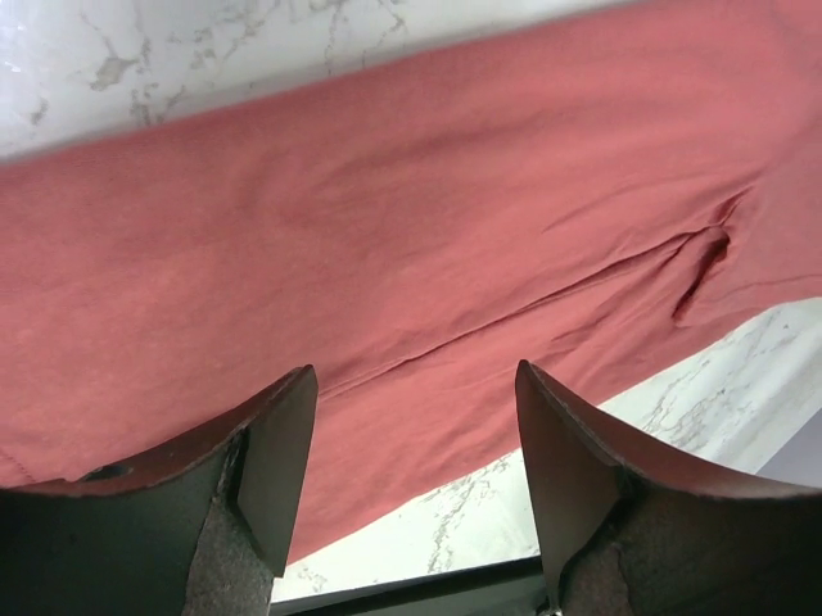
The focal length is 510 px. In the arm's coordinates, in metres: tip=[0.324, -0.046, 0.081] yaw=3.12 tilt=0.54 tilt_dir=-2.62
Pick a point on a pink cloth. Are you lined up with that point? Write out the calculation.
Pink cloth: pixel (581, 195)
Where the gripper would land: (333, 267)
Offset right in the picture ≈ 0.126 m
Offset up in the picture ≈ 0.006 m
Picture right, in the arm's axes = (cos(yaw), sin(yaw)) = (cos(3.12), sin(3.12)) = (-1.000, 0.022)
Picture up, in the arm's axes = (-sin(yaw), cos(yaw)) = (-0.022, -1.000)
Move = offset right * picture right + offset up * picture up = 0.126 * (-1.000, 0.022) + 0.006 * (-0.022, -1.000) = (-0.126, -0.003) m
Goal = tip + move = (0.324, -0.046) + (-0.126, -0.003) = (0.198, -0.049) m
Distance to move = sqrt((-0.126)^2 + (-0.003)^2) = 0.126 m
Lined up (within 0.02 m)? 0.126 >= 0.02, so no
